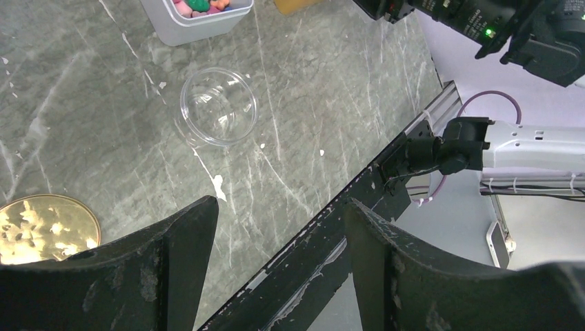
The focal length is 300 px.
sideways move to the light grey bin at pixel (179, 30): Left 112 mm
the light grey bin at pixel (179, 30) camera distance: 305 mm
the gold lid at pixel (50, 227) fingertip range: 236 mm
